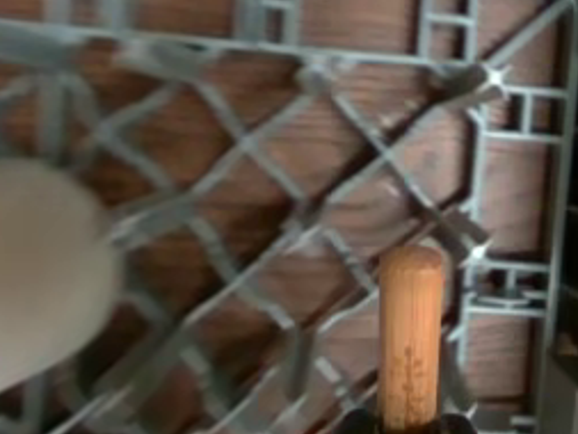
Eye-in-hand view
Need depth of the point at 336,375 from the camera.

31.2cm

Find the depth of the point at 142,186.

30.9cm

Which sits in front relative to the camera, the point at 300,350 or the point at 81,250?

the point at 81,250

i need the depth for the point at 124,334

31.6cm

Depth to the point at 517,384, please.

30.7cm

How far off is the point at 576,161 from whoever took this picture?

28.3cm

